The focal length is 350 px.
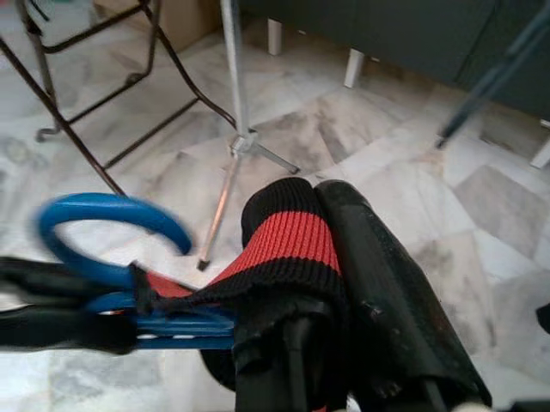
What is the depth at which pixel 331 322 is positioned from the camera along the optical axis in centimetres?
8.6

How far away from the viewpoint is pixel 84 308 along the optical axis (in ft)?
0.505

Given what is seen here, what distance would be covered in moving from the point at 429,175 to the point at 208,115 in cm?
82.7

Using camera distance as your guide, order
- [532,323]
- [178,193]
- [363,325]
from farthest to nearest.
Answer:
[178,193] → [532,323] → [363,325]

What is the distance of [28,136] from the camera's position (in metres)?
1.269

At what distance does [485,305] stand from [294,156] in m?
0.716

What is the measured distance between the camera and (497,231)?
1.043 meters

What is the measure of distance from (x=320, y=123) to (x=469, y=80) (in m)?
0.499

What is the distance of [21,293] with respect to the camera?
0.162m

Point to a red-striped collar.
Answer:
(296, 237)

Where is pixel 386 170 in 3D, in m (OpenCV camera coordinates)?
(0.368, -0.112, 1.178)

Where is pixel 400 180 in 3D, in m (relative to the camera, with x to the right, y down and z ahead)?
(0.406, -0.076, 1.154)

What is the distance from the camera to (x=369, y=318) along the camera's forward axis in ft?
0.245

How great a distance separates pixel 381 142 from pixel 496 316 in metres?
0.647

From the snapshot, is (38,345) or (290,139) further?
(290,139)

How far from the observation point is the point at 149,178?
115.7 centimetres

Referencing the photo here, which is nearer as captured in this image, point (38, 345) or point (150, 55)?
point (38, 345)

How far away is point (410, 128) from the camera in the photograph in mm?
1295
